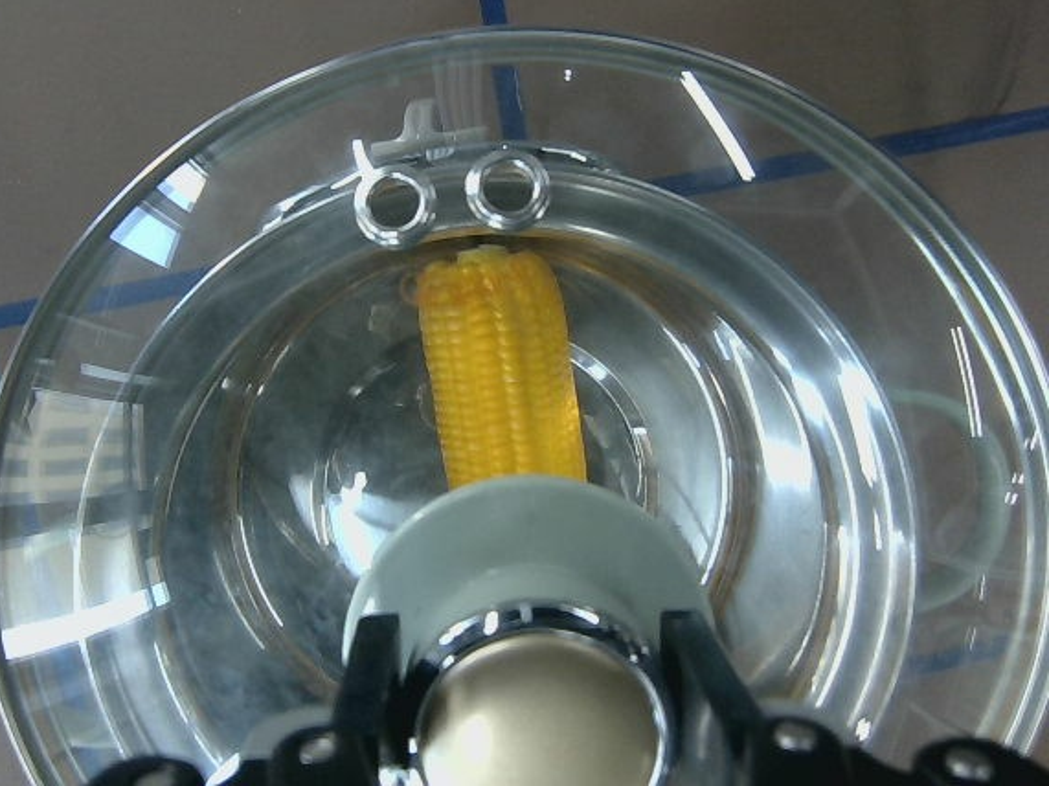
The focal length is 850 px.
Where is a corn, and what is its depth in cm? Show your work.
Pixel: (491, 307)
Opposite edges: (431, 378), (567, 358)
Size in pixels = sqrt((567 - 431)^2 + (378 - 358)^2) = 137 px
Physical size ≈ 4.5 cm
Distance from the camera = focal length * physical size / size in pixels = 850 * 4.5 / 137 = 27.9 cm
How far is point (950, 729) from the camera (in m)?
0.216
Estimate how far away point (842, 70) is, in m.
0.355
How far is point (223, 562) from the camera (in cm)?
26.1
